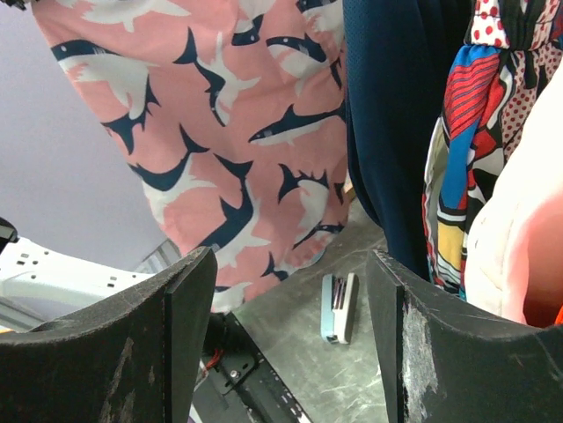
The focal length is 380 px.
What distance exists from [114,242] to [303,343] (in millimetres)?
463

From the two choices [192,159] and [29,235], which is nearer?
[192,159]

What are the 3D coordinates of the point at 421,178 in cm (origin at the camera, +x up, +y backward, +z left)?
(2.1, -23.8, -8.9)

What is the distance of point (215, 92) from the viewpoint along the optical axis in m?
0.388

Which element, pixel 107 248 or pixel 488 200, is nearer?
pixel 488 200

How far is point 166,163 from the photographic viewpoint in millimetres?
399

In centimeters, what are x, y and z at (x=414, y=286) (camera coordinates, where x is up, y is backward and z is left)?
(-2.0, -9.8, -3.5)

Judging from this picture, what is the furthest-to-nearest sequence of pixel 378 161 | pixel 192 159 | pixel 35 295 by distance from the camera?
pixel 35 295, pixel 192 159, pixel 378 161

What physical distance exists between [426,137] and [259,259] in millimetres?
306

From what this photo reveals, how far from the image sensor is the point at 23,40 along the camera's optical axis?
0.587 meters

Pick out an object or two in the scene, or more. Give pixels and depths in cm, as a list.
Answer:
- shorts (216, 132): 40.9 cm

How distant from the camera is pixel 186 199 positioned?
424 millimetres

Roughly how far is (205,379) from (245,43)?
1.612 feet

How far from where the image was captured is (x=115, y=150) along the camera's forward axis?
2.370 ft

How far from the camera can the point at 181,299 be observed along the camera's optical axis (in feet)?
0.362

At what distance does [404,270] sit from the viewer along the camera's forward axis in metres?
0.114

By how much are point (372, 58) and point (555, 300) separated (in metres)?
0.153

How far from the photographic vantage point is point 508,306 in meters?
0.165
